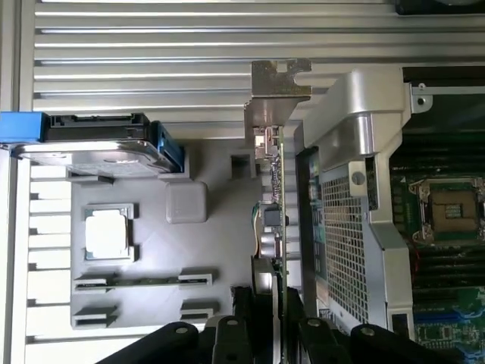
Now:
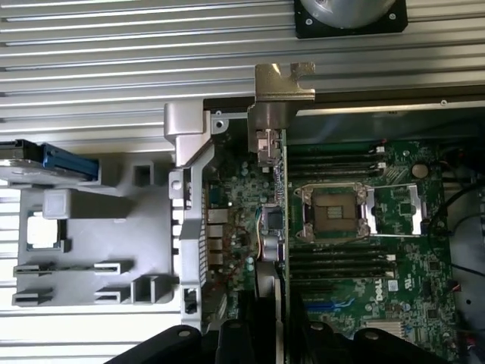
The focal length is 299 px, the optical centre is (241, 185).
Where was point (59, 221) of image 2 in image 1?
[127, 222]
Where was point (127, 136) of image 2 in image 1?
[205, 119]
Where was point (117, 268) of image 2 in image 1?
[207, 280]
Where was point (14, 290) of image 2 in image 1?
[65, 309]
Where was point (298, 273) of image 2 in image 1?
[418, 280]
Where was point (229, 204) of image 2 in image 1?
hidden
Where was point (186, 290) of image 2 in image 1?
[396, 315]
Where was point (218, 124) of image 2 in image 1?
[419, 101]
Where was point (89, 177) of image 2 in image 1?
[175, 168]
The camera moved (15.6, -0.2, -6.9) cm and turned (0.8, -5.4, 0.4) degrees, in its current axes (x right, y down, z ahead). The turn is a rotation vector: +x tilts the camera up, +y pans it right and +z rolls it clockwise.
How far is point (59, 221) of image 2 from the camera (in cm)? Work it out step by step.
In image 1: (127, 222)
Lens distortion: small
Without the rotation = (127, 222) rotated by (-0.8, 5.4, -0.4) degrees = (158, 226)
Shift in x = 158 - 59 = 99 px
Pixels from centre = 158 - 241 = -83 px
Depth = (focal length * move right - pixels from centre * move ahead) / shift = (299 * 15.6 - (-83) * (-6.9)) / 99 = (4664.4 - 572.7) / 99 = 4091.7 / 99 = 41.3 cm
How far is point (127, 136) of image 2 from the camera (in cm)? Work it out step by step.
In image 1: (205, 119)
Lens distortion: small
Without the rotation = (205, 119) rotated by (-0.8, 5.4, -0.4) degrees = (233, 124)
Shift in x = 233 - 127 = 106 px
Pixels from centre = 233 - 241 = -8 px
Depth = (focal length * move right - pixels from centre * move ahead) / shift = (299 * 15.6 - (-8) * (-6.9)) / 106 = (4664.4 - 55.2) / 106 = 4609.2 / 106 = 43.5 cm
